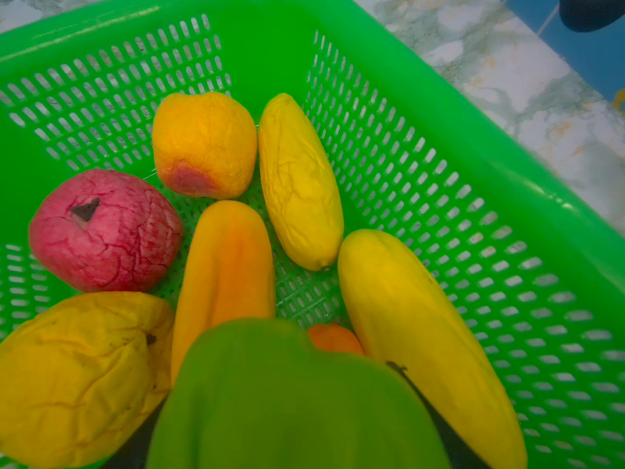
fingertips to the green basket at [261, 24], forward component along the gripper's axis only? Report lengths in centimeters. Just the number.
15.3
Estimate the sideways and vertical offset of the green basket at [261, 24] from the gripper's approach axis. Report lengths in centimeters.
left by 1.8, up by 12.2
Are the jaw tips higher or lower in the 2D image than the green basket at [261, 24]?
lower
